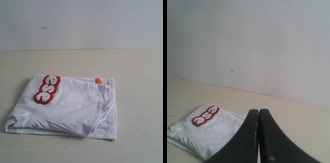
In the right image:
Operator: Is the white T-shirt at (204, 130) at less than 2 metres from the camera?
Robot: yes
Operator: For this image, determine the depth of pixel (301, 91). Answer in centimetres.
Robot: 80 centimetres
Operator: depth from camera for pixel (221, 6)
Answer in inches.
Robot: 29 inches
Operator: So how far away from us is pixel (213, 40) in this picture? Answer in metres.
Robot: 0.85 metres
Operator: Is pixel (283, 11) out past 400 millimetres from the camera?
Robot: yes
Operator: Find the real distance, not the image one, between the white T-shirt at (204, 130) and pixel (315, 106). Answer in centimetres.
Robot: 54 centimetres
